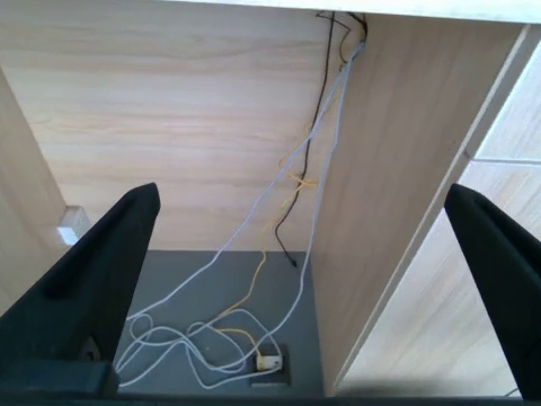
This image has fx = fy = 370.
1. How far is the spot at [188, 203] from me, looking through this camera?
116.0 cm
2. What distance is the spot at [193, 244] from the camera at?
129.4 cm
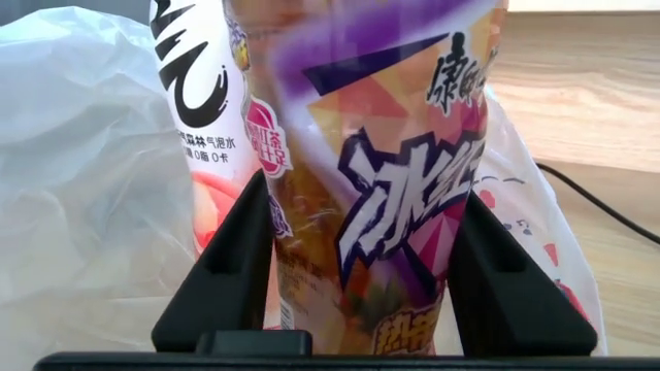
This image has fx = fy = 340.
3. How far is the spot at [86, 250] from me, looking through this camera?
19.4 cm
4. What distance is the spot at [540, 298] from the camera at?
7.3 cm
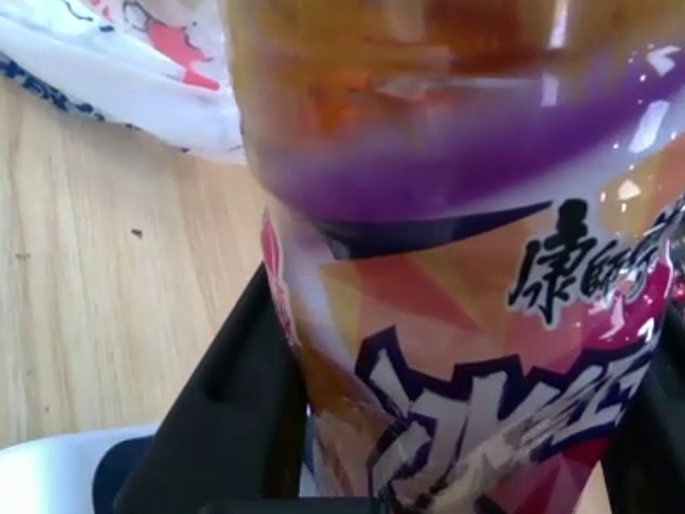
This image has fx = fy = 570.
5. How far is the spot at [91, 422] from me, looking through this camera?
21.3 cm
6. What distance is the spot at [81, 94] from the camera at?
24.2 cm
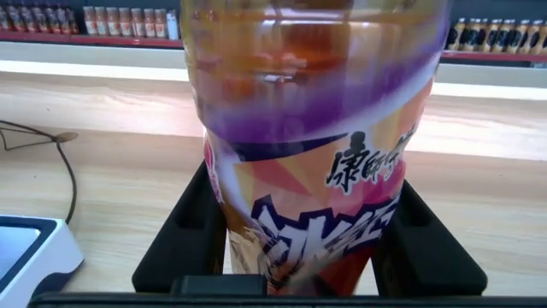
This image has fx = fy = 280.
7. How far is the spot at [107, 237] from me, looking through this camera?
37.4 cm
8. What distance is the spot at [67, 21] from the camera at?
169.2 cm
